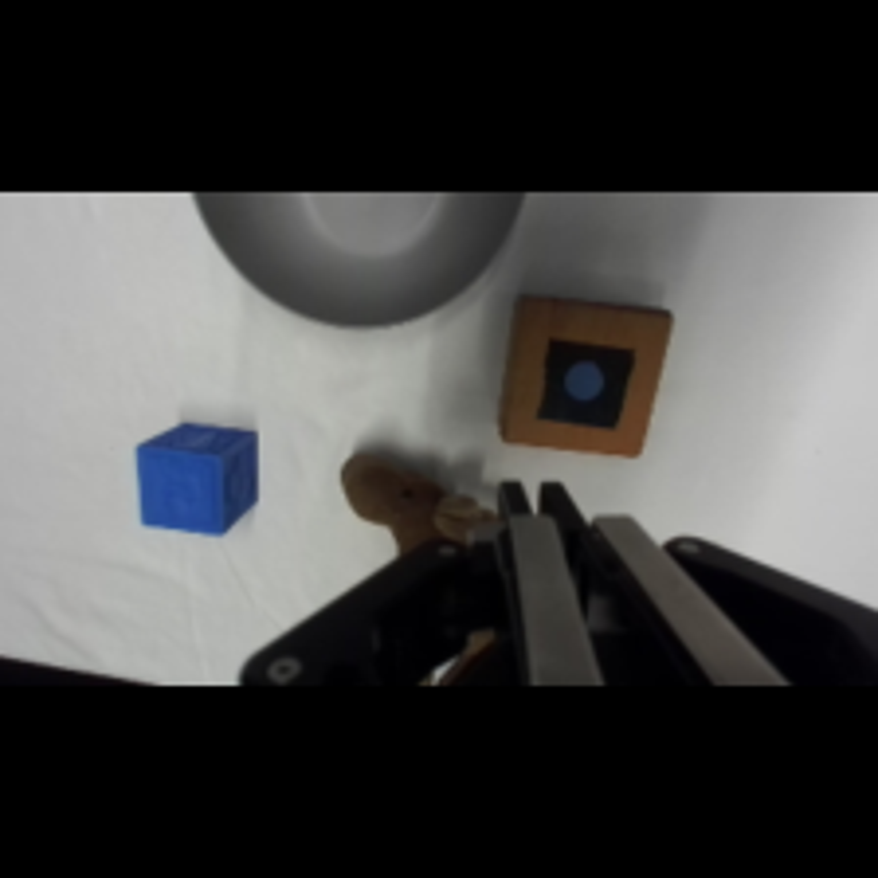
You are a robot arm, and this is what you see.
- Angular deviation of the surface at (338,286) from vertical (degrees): 31°
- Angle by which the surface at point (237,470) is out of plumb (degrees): 3°
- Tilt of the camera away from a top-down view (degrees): 17°
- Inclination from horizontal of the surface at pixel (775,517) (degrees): 0°
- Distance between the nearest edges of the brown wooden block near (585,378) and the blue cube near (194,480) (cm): 17.5 cm
